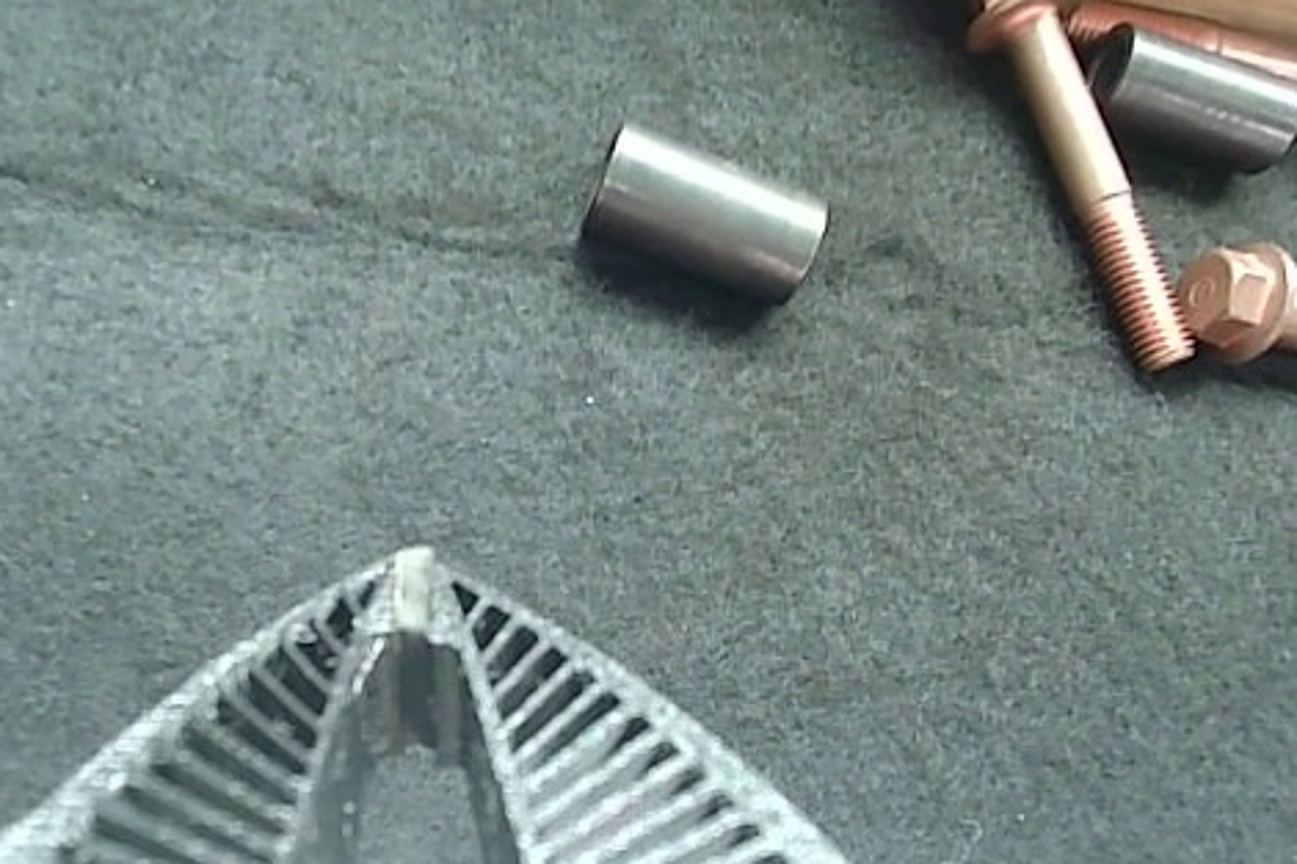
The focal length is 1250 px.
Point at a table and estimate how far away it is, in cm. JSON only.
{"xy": [9, 111], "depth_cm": 17.8}
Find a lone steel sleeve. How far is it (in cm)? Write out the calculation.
Pixel: (707, 211)
Endpoints: (604, 180), (812, 261)
Span in the image = sqrt((812 - 604)**2 + (261 - 180)**2) = 223 px
Real span ~ 3.3 cm
Distance = focal length * real span / span in the image = 1250 * 3.3 / 223 = 18.5 cm
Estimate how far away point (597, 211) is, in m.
0.183
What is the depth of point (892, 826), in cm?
16.8
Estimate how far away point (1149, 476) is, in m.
0.196
